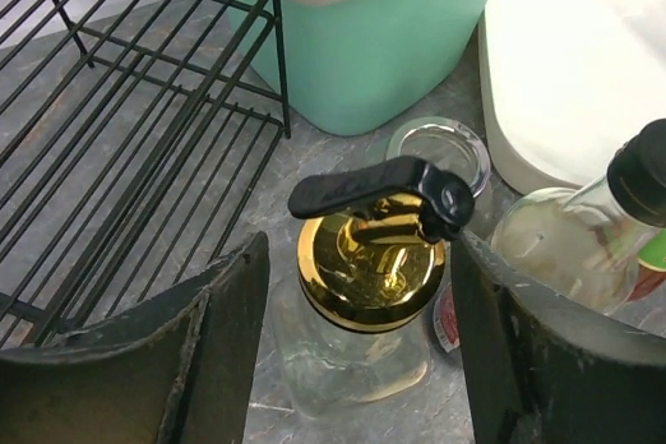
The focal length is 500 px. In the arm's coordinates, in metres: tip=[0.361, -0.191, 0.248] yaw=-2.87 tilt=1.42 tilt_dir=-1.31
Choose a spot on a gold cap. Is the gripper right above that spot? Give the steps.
Gold cap: pixel (371, 268)
Going straight down, the gripper lands at: (338, 383)
Offset right in the picture ≈ 0.001 m
Offset up in the picture ≈ -0.021 m, after correcting for the viewing angle (in raw pixels, the point is above the landing spot)
Picture right, in the arm's axes = (cos(yaw), sin(yaw)) = (cos(-2.87), sin(-2.87)) = (-0.963, -0.268)
Picture up, in the arm's axes = (-sin(yaw), cos(yaw)) = (0.268, -0.963)
Move = offset right * picture right + offset up * picture up = 0.001 * (-0.963, -0.268) + (-0.021) * (0.268, -0.963) = (-0.007, 0.020) m
Goal = tip + move = (0.361, -0.191) + (-0.007, 0.020) = (0.354, -0.171) m
Length of the move = sqrt((-0.007)^2 + 0.020^2) = 0.021 m
Lined up (within 0.02 m)? 0.021 >= 0.02, so no
